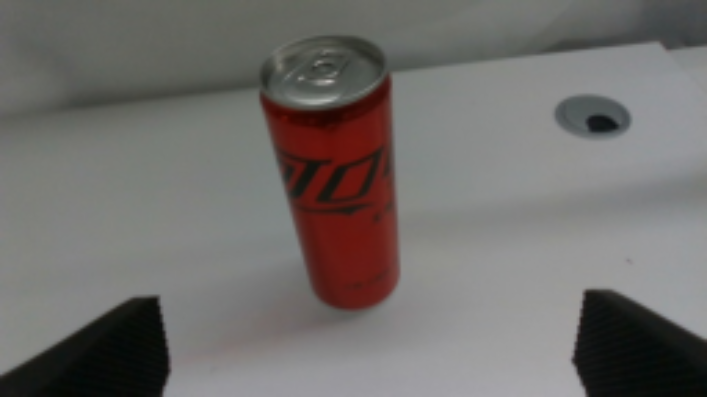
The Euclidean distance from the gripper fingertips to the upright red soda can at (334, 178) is 83 mm.
